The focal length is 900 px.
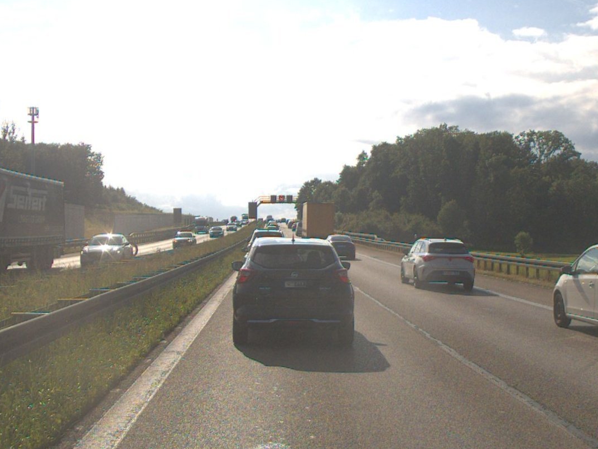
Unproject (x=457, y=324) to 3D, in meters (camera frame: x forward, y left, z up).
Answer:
(15.98, -2.82, -1.69)

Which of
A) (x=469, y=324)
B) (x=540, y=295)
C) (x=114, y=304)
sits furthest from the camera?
(x=540, y=295)

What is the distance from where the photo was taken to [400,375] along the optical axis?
32.6 feet

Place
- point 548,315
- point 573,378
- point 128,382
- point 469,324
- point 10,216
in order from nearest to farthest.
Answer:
point 128,382 < point 573,378 < point 469,324 < point 548,315 < point 10,216

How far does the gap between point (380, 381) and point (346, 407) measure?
1495mm

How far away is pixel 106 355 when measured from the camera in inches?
385

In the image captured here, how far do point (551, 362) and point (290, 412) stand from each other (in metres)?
4.61

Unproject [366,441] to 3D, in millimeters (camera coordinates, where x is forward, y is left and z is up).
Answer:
(6788, -509, -1560)

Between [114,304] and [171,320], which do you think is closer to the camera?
[114,304]

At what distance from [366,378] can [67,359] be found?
3.51 metres

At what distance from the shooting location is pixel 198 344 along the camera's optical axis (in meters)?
12.6

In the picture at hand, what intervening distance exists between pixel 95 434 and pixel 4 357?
2.93ft

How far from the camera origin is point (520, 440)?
6.88 m

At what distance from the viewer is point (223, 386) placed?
9231mm

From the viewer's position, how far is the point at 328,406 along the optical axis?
8141mm

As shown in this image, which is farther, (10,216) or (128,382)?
(10,216)

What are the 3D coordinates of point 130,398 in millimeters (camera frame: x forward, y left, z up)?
(8506, 1589, -1566)

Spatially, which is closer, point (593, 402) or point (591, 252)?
point (593, 402)

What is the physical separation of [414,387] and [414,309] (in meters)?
9.89

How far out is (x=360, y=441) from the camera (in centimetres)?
685

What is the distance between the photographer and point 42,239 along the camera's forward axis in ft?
132

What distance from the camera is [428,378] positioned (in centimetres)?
984

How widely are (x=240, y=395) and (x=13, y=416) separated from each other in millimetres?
2774
